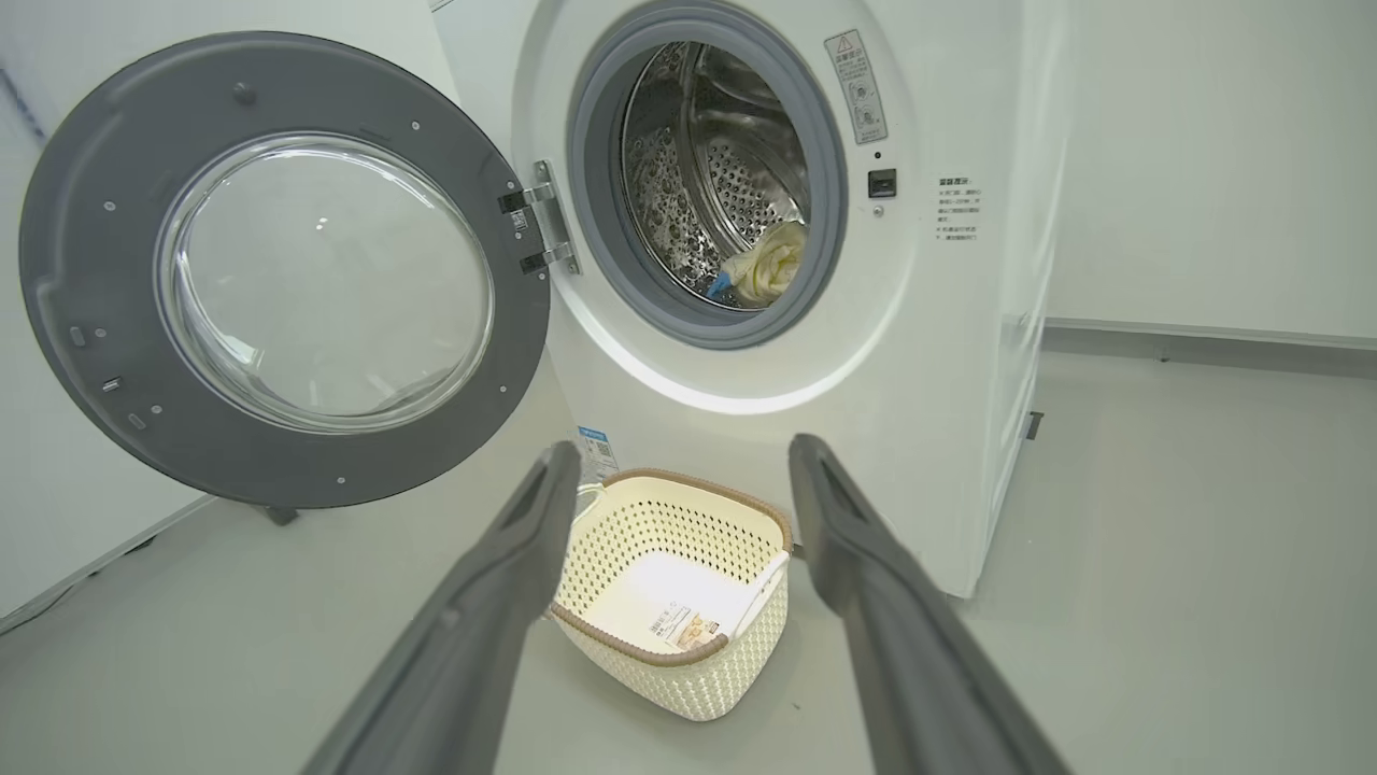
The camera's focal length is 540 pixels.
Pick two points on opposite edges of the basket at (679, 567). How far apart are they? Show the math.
True size ~ 25.3 cm
Edge pixels: (646, 698), (702, 481)
Size in the image = sqrt((702 - 646)**2 + (698 - 481)**2) = 224 px
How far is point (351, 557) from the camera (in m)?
0.916
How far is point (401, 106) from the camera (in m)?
0.510
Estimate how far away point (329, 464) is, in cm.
55.2
